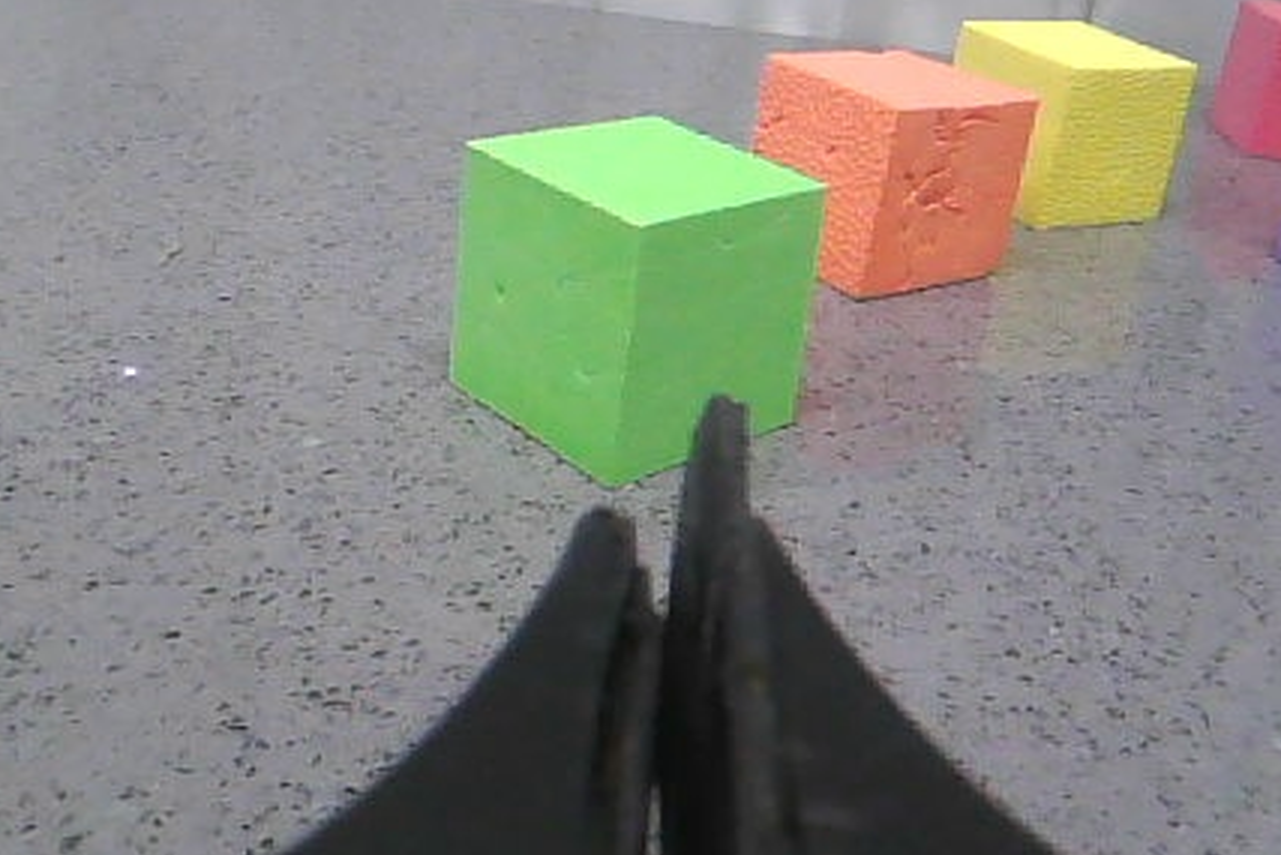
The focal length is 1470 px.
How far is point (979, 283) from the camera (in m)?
0.466
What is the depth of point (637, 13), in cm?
78.0
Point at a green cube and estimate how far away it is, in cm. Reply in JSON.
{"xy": [637, 253], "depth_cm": 30.0}
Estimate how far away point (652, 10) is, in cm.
78.1
